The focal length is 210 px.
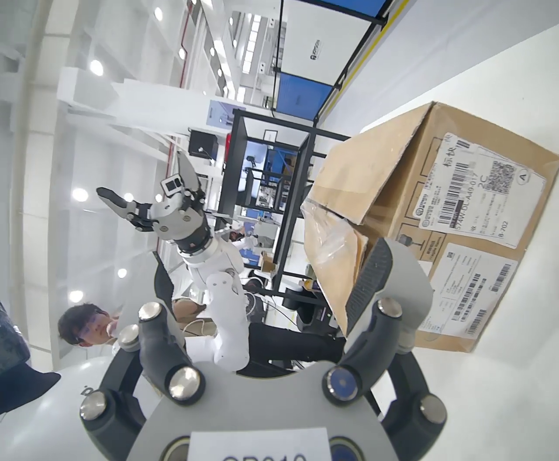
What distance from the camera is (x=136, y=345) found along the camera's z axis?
0.240 ft

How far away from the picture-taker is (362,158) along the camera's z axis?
0.900ft

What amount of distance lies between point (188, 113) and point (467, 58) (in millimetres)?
3763

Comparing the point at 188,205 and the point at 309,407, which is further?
the point at 188,205

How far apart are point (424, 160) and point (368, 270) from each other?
15.2 centimetres

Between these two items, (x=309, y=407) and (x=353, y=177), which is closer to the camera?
(x=309, y=407)

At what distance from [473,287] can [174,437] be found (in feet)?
0.949

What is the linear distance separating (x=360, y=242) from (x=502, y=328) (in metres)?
0.193

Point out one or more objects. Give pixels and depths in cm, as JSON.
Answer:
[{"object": "box", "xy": [458, 209], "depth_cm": 19.2}]

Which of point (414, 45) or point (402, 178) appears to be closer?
point (402, 178)

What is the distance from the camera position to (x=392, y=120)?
0.228 meters

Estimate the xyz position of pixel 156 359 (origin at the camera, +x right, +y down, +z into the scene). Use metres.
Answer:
(-0.035, 0.040, 0.064)

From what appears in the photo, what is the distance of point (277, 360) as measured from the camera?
3.225ft

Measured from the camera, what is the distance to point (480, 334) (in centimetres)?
23.2

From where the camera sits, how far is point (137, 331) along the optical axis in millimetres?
75

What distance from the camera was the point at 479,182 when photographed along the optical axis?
0.609 ft

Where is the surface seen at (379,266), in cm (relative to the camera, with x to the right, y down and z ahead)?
(4.2, 1.6, 8.3)

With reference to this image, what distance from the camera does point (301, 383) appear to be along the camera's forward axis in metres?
0.061
